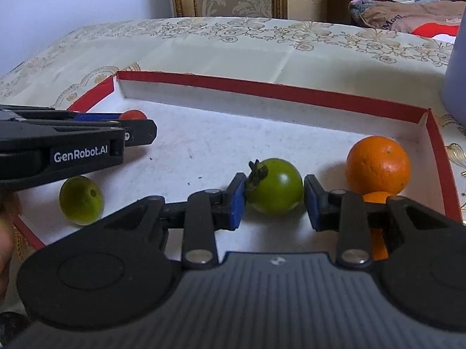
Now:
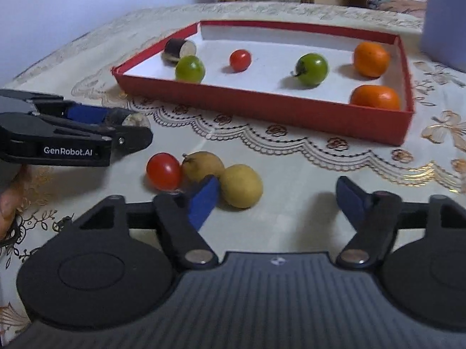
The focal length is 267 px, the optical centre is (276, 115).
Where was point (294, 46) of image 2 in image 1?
[255, 122]
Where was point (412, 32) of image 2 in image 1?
[425, 70]
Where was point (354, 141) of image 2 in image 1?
out of view
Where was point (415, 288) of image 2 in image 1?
on the gripper
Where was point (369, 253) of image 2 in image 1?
on the gripper
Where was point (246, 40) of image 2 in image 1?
[181, 104]
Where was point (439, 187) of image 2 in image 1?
out of view
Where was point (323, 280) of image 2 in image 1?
on the gripper
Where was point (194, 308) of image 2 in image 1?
on the gripper
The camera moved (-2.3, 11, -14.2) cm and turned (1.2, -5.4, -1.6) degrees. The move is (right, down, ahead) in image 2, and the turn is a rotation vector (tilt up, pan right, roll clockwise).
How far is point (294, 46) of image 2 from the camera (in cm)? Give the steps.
In image 1: (255, 122)
Lens distortion: small
Without the rotation = (255, 122) rotated by (-1.2, 5.4, 1.6) degrees = (280, 127)
Shift in y = 127 − 46 = 81 px
Pixels from centre = 127 − 115 = 12 px
Depth = (focal length × move down − pixels from centre × move ahead) / shift = (267 × 11 − 12 × (-14.2)) / 81 = (2937 − (-170.4)) / 81 = 3107.4 / 81 = 38.4 cm
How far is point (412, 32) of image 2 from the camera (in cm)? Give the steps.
In image 1: (425, 70)
Lens distortion: too large to triangulate
Estimated depth ≈ 45.2 cm
